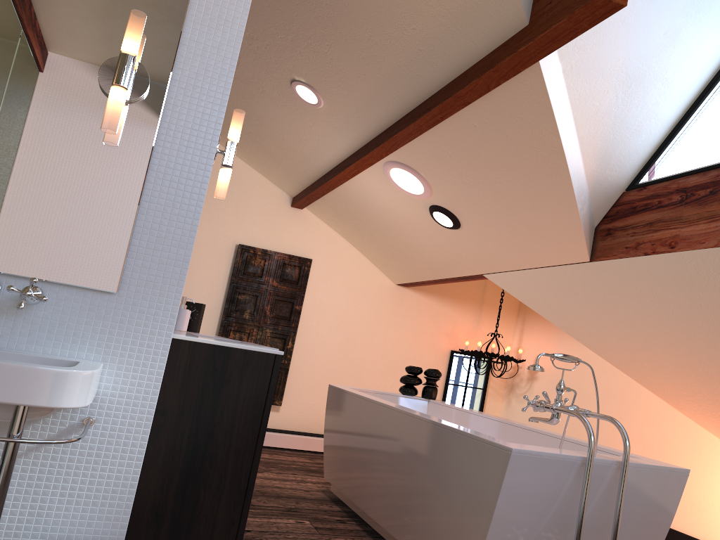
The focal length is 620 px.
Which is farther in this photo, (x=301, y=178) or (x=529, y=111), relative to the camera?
(x=301, y=178)

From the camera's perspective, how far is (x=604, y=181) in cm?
309

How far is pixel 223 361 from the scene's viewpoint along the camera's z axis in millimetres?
2013

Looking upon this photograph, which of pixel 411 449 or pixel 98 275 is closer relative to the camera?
pixel 98 275

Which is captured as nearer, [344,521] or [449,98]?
[449,98]

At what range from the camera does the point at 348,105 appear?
3.46 metres

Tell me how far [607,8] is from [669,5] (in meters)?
0.82

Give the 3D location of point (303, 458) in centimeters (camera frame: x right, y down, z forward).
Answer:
(-45, 129, 493)

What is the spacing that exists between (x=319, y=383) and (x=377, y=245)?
1.32m

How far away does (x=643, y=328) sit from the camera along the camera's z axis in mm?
3174

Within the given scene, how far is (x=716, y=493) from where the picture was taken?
12.5 feet

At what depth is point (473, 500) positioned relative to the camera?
7.45 feet

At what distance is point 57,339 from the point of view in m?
1.63

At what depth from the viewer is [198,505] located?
199 centimetres

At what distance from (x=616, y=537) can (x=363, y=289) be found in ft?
11.9

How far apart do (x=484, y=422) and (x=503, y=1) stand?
223 centimetres

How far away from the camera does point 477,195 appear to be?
348 centimetres

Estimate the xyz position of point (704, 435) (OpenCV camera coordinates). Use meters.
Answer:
(2.19, 0.90, 3.97)

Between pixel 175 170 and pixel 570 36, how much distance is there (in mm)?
1385

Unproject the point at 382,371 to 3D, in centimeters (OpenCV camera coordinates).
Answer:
(21, 70, 566)

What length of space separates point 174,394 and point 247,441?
287 millimetres

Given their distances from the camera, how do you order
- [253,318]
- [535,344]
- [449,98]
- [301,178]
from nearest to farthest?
[449,98], [301,178], [253,318], [535,344]

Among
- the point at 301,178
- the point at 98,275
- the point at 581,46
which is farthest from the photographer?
the point at 301,178
